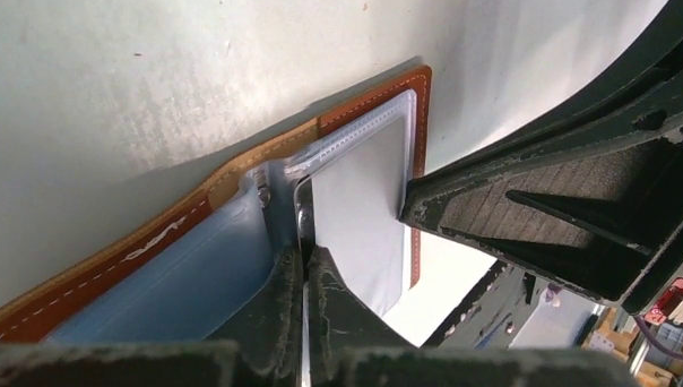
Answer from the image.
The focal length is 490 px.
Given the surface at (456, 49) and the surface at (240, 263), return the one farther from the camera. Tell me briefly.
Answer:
the surface at (456, 49)
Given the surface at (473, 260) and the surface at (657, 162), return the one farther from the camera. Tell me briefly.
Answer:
the surface at (473, 260)
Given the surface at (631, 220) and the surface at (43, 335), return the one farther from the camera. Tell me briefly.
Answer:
the surface at (631, 220)
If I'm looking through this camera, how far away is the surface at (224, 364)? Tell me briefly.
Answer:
Maybe 3.4 cm.
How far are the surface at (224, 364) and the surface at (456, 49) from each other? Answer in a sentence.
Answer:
My estimate is 18.2 cm.
